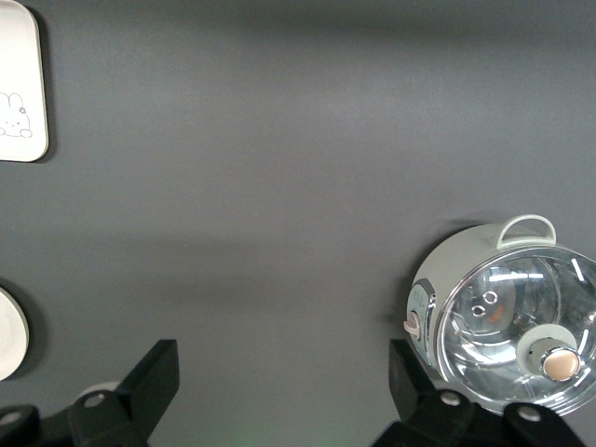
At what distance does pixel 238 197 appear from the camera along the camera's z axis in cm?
55.1

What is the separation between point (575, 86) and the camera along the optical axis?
50.6 cm

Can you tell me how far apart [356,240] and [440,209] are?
0.14m

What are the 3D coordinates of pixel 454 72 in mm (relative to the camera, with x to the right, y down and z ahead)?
(219, -216, 507)

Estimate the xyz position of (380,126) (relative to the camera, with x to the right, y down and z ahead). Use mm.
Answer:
(117, -144, 524)

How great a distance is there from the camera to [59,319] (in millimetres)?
601

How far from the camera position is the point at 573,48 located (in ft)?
1.63

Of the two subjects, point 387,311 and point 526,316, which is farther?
point 387,311

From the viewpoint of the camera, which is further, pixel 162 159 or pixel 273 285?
pixel 273 285

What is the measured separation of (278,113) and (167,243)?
26.7 cm

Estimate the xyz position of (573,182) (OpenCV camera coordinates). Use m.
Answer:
(0.408, -0.064, 0.534)

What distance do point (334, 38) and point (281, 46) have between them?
0.07 meters

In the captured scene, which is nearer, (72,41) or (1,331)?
(72,41)

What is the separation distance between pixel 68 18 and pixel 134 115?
0.16m

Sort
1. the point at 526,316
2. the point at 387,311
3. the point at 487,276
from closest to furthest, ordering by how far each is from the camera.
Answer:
the point at 487,276
the point at 526,316
the point at 387,311

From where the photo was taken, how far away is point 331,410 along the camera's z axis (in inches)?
24.56

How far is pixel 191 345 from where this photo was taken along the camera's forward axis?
604mm

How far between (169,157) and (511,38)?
51.8 cm

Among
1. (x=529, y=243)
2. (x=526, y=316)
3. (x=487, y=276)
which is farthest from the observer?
(x=526, y=316)

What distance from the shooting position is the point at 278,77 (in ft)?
1.69

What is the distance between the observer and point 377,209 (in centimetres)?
55.0

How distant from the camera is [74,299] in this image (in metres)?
0.59

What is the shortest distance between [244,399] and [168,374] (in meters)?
0.54
